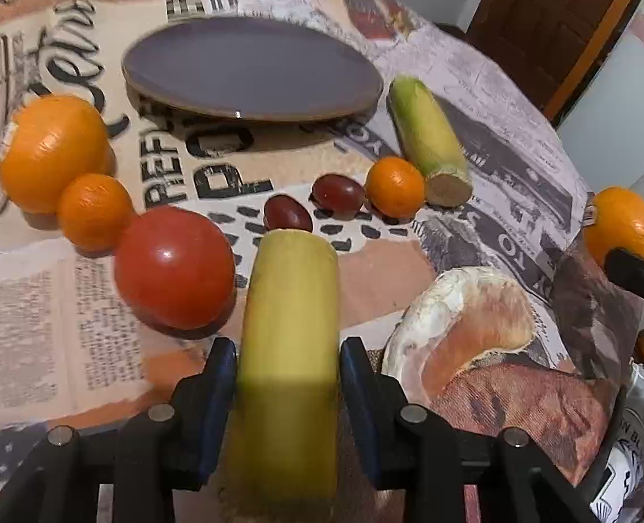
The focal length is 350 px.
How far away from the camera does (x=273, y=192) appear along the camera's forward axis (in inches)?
7.14

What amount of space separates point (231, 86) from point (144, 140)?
7.2cm

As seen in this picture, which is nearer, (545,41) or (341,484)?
(341,484)

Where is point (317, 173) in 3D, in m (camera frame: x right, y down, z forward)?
(-0.002, -0.050, 0.192)

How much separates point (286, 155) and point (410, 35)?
27.1cm

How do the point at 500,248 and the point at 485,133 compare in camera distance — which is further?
the point at 485,133

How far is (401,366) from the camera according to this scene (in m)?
0.126

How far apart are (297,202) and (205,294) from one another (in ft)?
0.226

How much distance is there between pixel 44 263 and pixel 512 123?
15.32 inches

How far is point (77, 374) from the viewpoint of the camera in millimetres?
110

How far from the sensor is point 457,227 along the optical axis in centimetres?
20.3

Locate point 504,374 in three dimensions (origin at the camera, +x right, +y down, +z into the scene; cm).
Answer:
(9.0, 5.5, 14.7)

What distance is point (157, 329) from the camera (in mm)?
130

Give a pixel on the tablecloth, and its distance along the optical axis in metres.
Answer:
(7, 302), 0.114 metres

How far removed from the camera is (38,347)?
0.361ft

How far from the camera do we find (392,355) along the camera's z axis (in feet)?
0.429

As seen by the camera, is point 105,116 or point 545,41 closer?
point 105,116

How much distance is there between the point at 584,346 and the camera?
17.3cm
